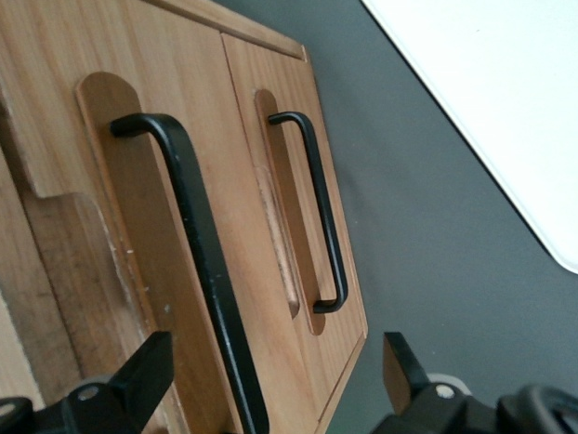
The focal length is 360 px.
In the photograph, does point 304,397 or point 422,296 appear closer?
point 304,397

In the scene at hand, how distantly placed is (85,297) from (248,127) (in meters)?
0.162

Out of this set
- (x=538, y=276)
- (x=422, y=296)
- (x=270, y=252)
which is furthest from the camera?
(x=422, y=296)

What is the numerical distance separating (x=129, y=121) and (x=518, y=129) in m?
0.327

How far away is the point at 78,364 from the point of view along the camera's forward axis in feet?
0.440

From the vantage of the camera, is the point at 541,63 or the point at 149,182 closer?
the point at 149,182

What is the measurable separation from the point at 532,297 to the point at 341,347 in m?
0.199

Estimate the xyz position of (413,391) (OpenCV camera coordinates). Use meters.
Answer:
(0.035, 0.050, 0.100)

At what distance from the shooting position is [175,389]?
6.40 inches

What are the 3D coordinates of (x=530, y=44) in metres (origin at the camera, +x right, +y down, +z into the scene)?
(0.209, -0.150, 0.302)

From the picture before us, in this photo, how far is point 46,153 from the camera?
0.132 m

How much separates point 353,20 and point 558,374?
1.380 feet

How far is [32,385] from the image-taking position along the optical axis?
0.119 meters

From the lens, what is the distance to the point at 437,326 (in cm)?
40.6

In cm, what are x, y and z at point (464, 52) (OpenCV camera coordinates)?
(16.1, -15.2, 32.4)

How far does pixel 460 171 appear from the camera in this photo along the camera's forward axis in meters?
0.354

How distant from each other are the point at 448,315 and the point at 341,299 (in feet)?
0.567

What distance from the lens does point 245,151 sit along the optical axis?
0.836 ft

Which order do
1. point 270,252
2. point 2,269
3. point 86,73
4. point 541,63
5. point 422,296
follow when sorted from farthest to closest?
point 422,296 > point 541,63 > point 270,252 > point 86,73 > point 2,269

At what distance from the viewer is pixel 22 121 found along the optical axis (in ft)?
0.415

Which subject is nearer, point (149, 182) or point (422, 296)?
point (149, 182)

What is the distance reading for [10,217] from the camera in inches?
4.69

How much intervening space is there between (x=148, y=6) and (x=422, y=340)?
41.6 centimetres
